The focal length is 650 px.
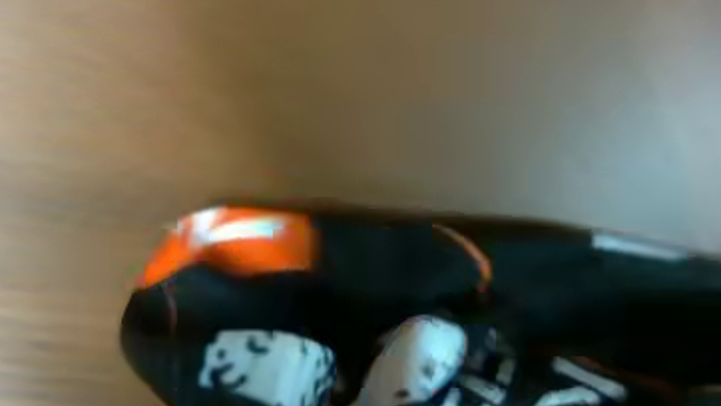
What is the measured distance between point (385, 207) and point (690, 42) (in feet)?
0.202

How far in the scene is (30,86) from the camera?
86 millimetres

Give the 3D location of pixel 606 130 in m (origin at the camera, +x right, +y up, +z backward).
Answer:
(0.041, 0.012, -0.112)

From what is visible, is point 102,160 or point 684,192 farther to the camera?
point 684,192

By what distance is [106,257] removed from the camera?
9.4 centimetres

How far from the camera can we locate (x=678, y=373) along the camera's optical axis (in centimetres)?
12.2

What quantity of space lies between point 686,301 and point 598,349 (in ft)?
0.068

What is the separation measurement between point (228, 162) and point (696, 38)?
0.084 m

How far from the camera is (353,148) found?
0.103m

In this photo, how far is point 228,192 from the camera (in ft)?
0.321

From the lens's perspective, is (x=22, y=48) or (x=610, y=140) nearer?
(x=22, y=48)

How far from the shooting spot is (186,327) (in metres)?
0.087

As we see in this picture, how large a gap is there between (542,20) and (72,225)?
8.0cm

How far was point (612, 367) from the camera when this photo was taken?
0.388ft

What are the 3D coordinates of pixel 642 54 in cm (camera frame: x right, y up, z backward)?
(4.8, 2.5, -11.5)

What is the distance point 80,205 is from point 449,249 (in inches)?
2.23

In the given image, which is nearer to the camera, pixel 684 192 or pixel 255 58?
pixel 255 58

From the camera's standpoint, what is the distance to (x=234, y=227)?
3.61 inches

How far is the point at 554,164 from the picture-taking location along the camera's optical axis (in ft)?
0.365

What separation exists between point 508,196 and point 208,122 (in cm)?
5.1

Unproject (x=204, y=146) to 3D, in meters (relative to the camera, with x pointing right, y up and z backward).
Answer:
(-0.024, 0.008, -0.095)
